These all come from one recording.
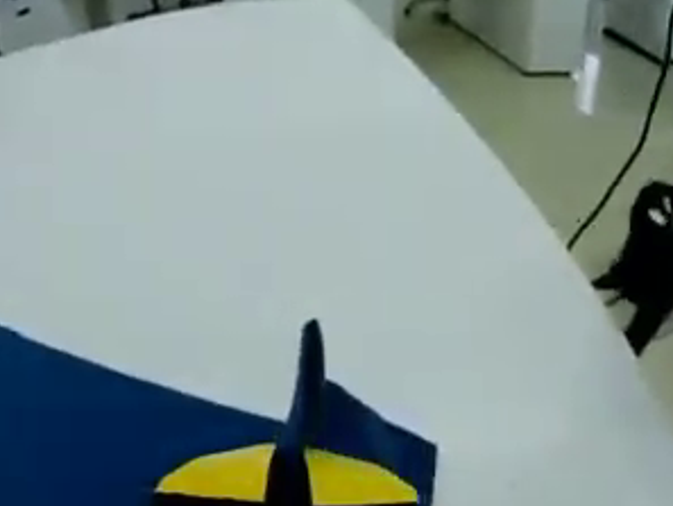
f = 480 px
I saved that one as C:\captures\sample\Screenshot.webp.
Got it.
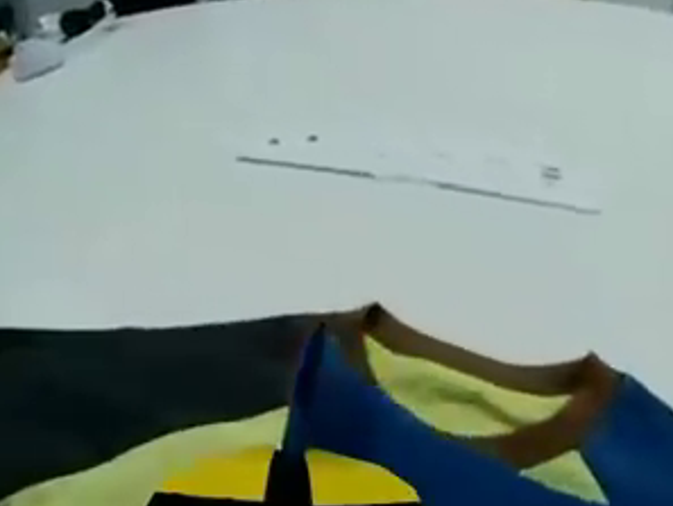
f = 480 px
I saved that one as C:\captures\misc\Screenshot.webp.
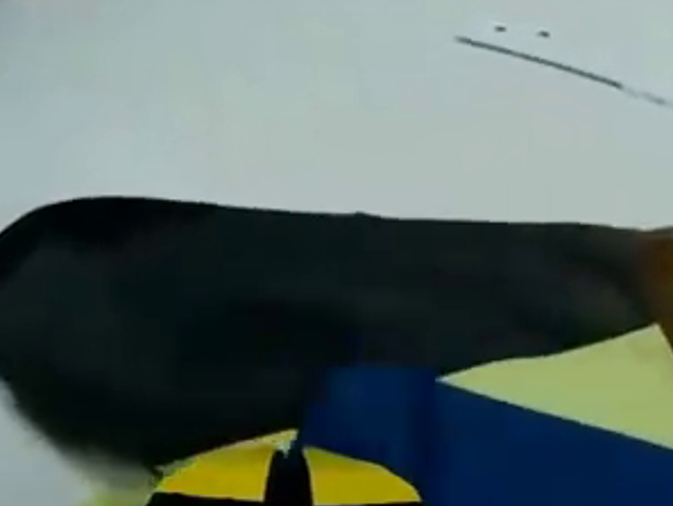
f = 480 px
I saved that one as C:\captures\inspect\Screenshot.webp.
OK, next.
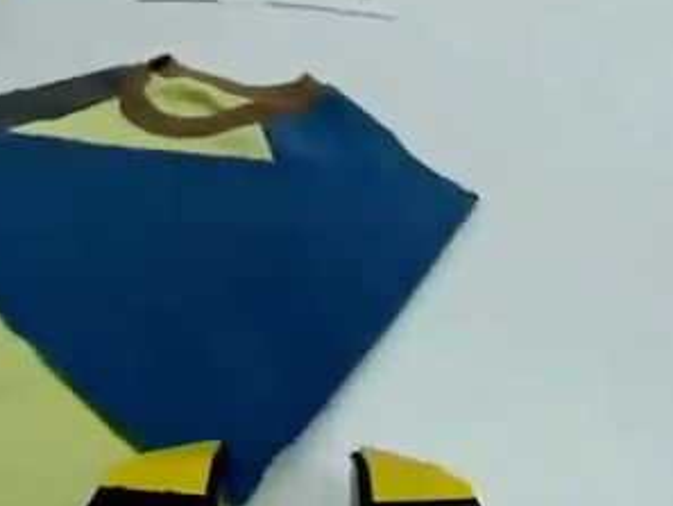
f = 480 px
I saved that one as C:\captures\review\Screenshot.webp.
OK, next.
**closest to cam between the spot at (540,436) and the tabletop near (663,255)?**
The spot at (540,436), by the look of it.

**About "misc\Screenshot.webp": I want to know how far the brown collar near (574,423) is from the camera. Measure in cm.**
Roughly 19 cm.

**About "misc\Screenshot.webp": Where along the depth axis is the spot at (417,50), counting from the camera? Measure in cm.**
Depth: 51 cm.

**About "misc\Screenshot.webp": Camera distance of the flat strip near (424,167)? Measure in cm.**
Looks like 35 cm.

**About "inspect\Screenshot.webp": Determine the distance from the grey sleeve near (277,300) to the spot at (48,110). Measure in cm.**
It comes to 31 cm.

